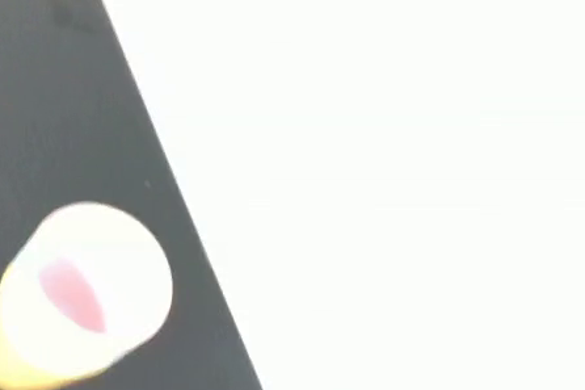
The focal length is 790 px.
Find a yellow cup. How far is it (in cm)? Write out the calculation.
Location: (83, 294)
Edges: (12, 263), (128, 351)
Size in pixels = √((128 − 12)² + (351 − 263)²) = 146 px
Actual size ≈ 7.9 cm
Distance from the camera = focal length × actual size / size in pixels = 790 × 7.9 / 146 = 42.7 cm
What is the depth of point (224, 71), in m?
0.74
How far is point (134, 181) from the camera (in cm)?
64.0
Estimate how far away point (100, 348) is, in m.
0.42
